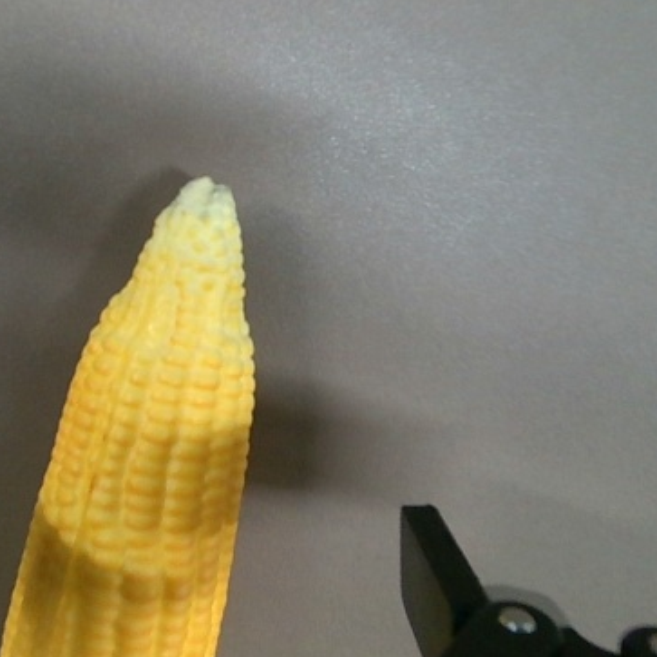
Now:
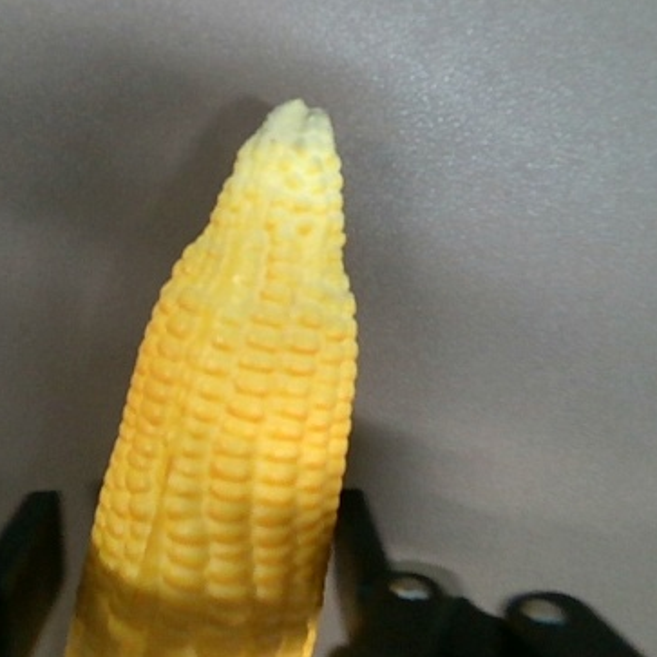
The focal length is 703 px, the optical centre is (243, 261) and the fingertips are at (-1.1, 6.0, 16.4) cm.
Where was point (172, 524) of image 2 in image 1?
[94, 532]
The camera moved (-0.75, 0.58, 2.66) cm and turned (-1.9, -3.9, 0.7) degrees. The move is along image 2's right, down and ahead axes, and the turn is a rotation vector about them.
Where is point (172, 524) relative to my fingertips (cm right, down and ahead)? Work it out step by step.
Match in image 1: (94, 532)
Lens distortion: small
With the camera's turn undone = (94, 532) rotated by (1.9, 3.9, -0.7) degrees = (148, 504)
Parallax in x = 148 - 172 = -24 px
Pixels from centre = 148 - 243 = -95 px
Depth = (focal length * move right - pixels from centre * move ahead) / parallax = (703 * (-0.75) - (-95) * 2.66) / (-24) = (-527.25 - (-252.7)) / (-24) = -274.55 / (-24) = 11.4 cm
Right of the camera = (x - centre x) * depth / focal length = (172 - 243) * 11.4 / 703 = -1.2 cm
Down from the camera = (y - centre y) * depth / focal length = (524 - 261) * 11.4 / 703 = 4.3 cm
Offset = (right, down, depth) - fingertips = (-1.2, 4.3, 11.4) - (-1.1, 6.0, 16.4) = (-0.1, -1.7, -5.0) cm
Would the fingertips close on that exact spot? no
